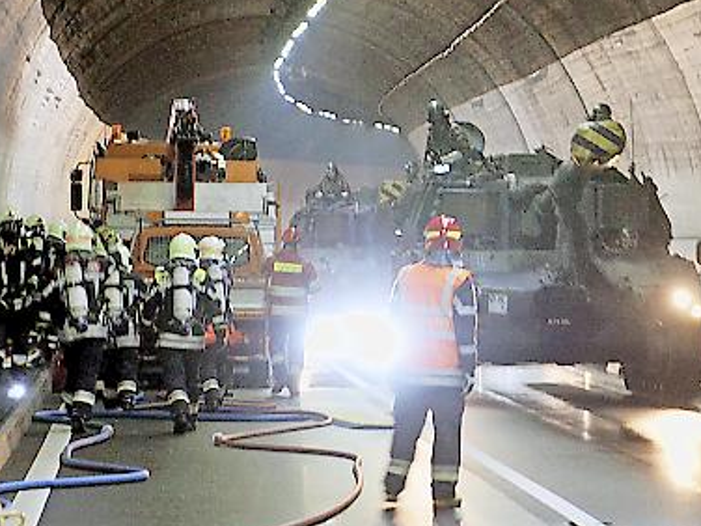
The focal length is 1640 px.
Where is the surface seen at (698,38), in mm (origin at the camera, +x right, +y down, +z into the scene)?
(4219, -2726, 19861)

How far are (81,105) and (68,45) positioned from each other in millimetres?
4332

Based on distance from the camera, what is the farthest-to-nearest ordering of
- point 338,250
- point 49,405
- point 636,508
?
point 338,250 > point 49,405 > point 636,508

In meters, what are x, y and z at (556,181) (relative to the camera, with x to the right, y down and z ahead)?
(2.41, -0.95, 19.18)

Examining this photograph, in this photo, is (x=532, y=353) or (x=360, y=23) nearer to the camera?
(x=532, y=353)

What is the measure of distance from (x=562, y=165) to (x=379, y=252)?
10.8ft

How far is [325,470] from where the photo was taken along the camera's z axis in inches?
496

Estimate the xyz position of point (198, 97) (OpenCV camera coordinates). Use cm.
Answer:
(-385, -418, 4168)

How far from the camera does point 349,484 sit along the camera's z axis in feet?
39.1

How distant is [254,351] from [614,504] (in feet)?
27.9

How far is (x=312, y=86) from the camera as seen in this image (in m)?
41.1

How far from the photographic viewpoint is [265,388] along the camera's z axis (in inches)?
780

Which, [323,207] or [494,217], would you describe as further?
[323,207]

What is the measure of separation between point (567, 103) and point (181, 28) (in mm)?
7755

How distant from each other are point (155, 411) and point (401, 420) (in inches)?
244

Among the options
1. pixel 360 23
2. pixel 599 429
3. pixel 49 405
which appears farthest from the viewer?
pixel 360 23

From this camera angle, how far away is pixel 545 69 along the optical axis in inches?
1040

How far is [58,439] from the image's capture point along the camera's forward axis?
48.7 ft

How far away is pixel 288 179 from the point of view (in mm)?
43948

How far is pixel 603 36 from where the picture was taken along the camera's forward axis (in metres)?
22.8

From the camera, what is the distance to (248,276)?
63.4 feet

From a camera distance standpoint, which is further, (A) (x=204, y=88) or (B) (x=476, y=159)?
(A) (x=204, y=88)

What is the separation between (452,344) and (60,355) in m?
8.14
